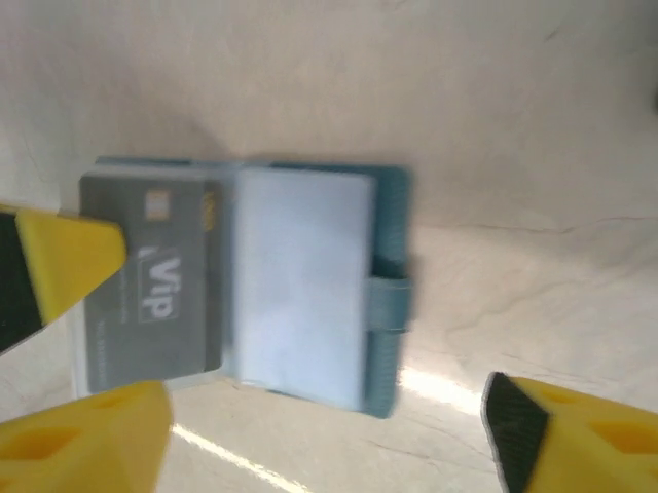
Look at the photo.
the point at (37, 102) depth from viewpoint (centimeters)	22
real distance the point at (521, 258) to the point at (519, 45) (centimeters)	7
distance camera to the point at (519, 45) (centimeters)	14
